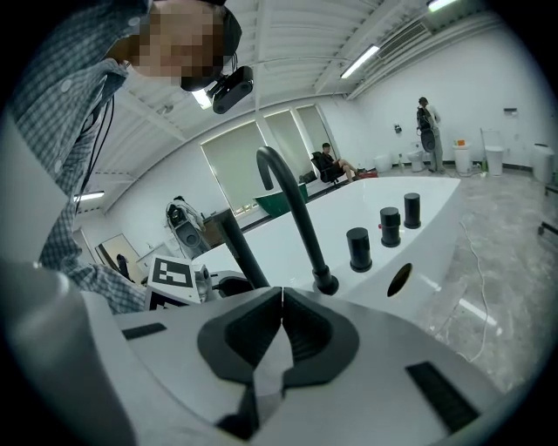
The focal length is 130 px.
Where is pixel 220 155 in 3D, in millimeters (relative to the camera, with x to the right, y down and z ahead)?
(-1607, -1736, 3012)

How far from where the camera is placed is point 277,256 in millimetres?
908

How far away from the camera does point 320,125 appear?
129.90 inches

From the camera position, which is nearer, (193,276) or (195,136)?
(193,276)

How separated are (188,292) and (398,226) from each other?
0.387 metres

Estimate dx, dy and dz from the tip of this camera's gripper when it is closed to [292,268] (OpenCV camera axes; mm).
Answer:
(80, 272, 778)

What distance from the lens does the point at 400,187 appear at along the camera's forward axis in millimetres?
630

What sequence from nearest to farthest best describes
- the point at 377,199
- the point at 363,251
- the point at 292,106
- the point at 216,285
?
the point at 216,285
the point at 363,251
the point at 377,199
the point at 292,106

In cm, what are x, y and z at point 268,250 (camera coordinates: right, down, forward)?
(-9.7, 19.8, 90.1)

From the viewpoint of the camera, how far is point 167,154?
8.397ft

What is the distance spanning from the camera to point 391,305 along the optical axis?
11.58 inches

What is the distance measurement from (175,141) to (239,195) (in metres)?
2.172

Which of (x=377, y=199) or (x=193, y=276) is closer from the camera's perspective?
(x=193, y=276)

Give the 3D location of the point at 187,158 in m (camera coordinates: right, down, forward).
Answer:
(-2.460, -1.663, 2.765)

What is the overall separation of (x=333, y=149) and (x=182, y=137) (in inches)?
160.06

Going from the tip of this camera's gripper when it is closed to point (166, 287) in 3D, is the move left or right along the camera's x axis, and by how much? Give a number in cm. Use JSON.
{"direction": "left", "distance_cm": 12.8}

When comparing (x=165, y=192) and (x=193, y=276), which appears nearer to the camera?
(x=193, y=276)

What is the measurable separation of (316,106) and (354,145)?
5.426ft

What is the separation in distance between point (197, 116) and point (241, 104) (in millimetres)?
1057

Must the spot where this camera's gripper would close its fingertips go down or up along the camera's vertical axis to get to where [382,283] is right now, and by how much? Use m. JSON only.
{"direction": "down", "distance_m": 0.088}

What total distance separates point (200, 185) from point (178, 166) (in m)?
0.836

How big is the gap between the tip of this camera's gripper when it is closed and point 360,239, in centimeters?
18.8

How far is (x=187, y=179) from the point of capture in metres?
2.894

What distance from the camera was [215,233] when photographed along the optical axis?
2877 mm

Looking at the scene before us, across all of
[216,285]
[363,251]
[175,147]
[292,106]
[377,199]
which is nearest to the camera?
[216,285]

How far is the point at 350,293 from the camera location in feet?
0.732

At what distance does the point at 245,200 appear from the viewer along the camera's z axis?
345.2 cm
